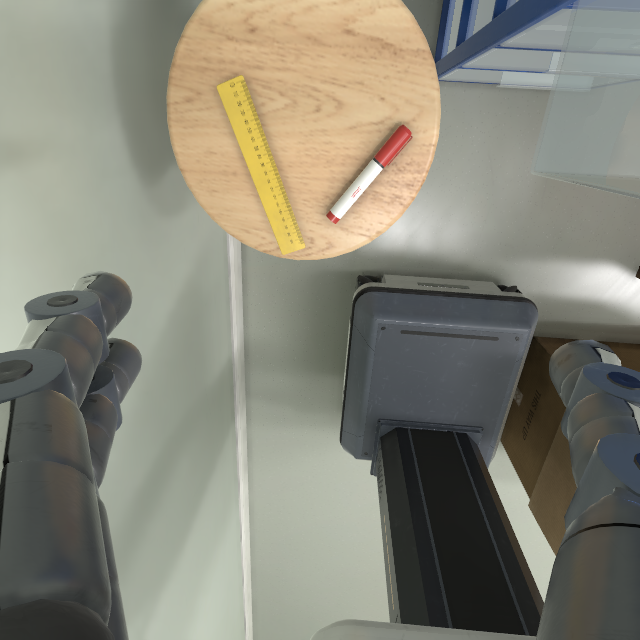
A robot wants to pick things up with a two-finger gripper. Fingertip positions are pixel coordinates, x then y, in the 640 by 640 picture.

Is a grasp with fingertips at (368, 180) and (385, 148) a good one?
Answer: No

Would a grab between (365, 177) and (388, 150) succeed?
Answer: No

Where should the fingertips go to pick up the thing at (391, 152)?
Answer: [[354, 165], [377, 186]]

